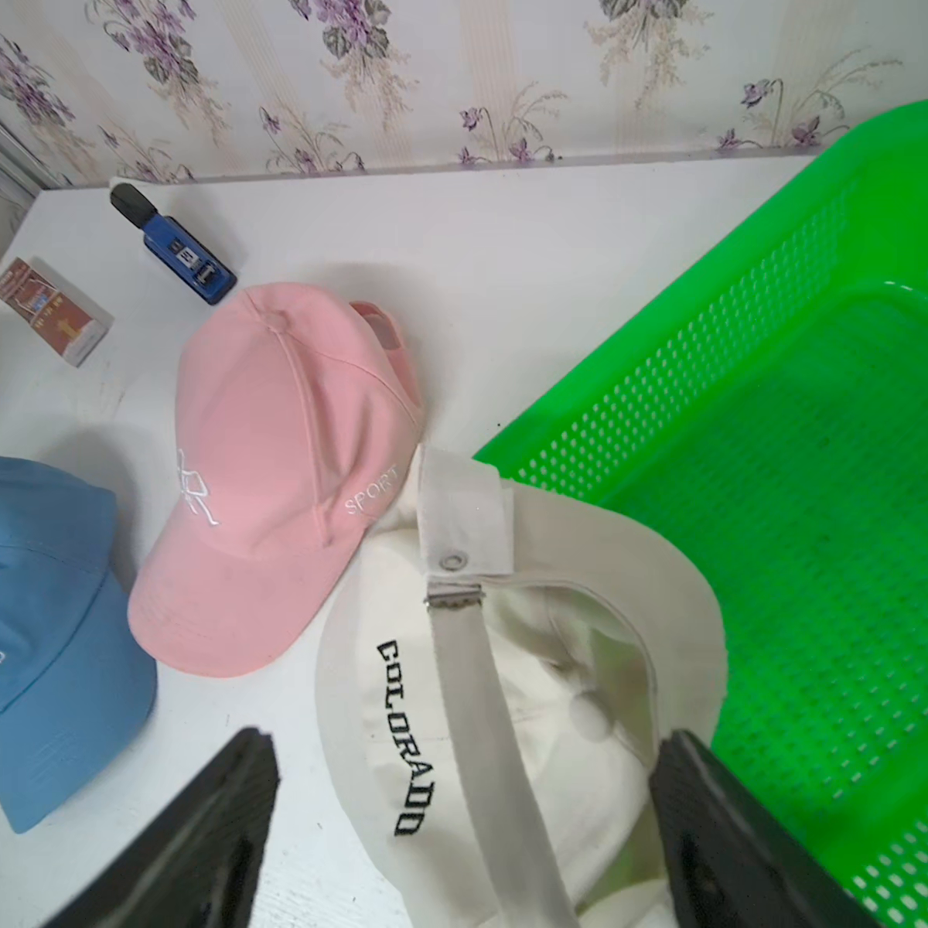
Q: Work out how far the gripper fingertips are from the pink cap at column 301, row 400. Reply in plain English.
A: The separation between the fingertips and the pink cap at column 301, row 400 measures 26.2 centimeters.
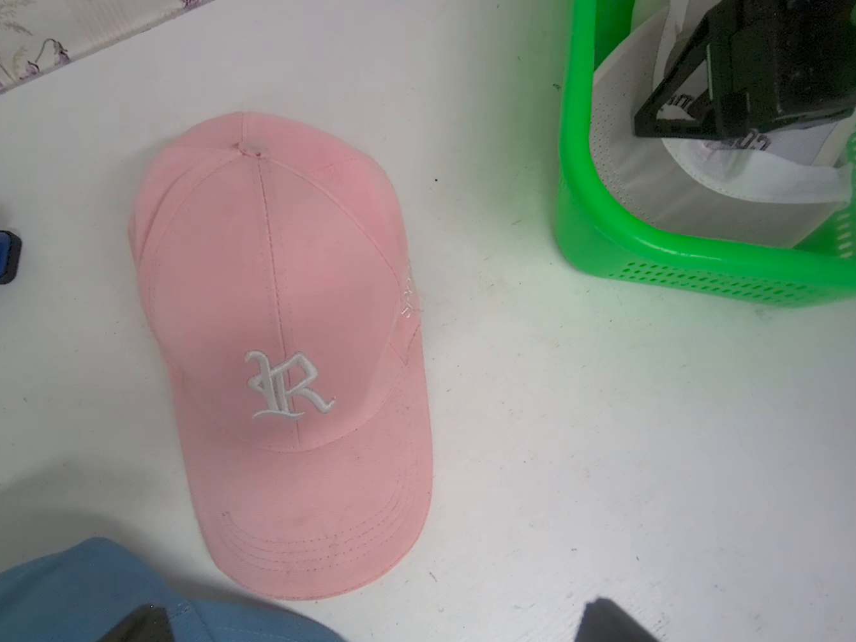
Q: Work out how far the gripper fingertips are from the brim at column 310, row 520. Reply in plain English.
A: The separation between the fingertips and the brim at column 310, row 520 measures 15.5 centimeters.
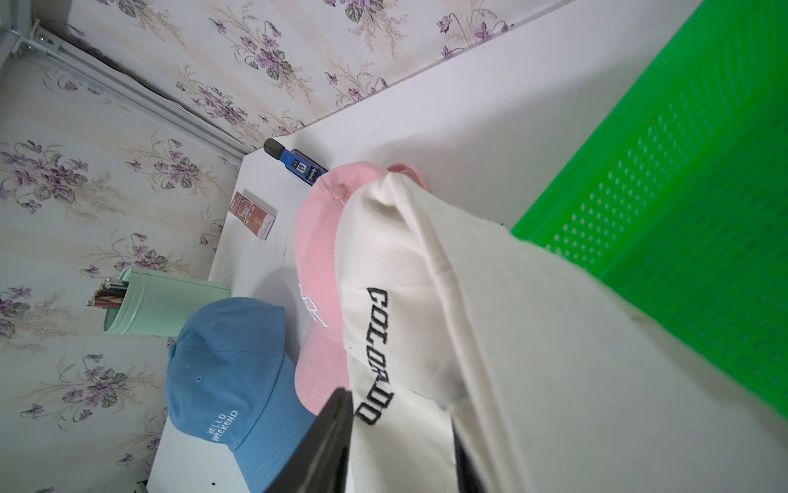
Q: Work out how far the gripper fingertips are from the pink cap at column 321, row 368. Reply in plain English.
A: The separation between the fingertips and the pink cap at column 321, row 368 measures 24.2 centimeters.
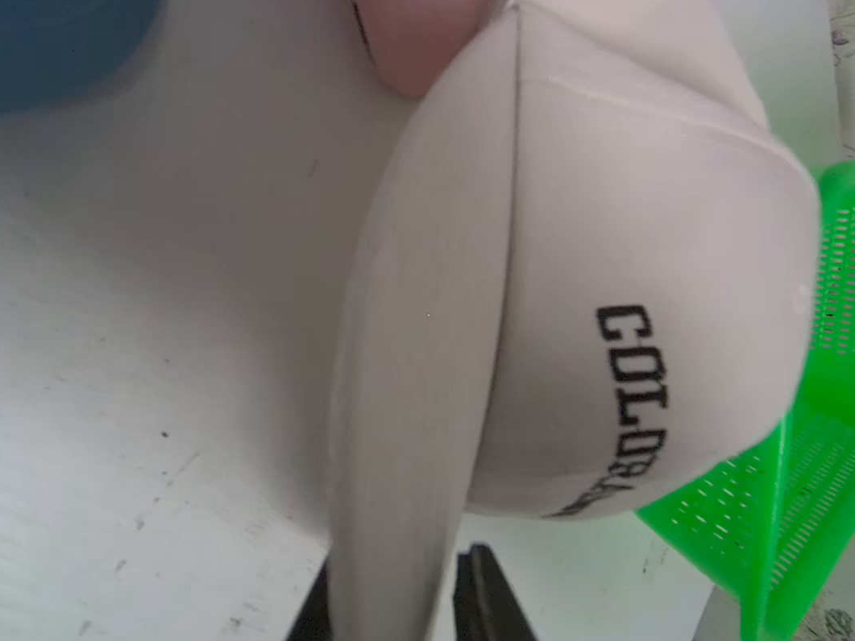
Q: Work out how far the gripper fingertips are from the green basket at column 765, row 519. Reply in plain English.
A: The separation between the fingertips and the green basket at column 765, row 519 measures 25.8 centimeters.
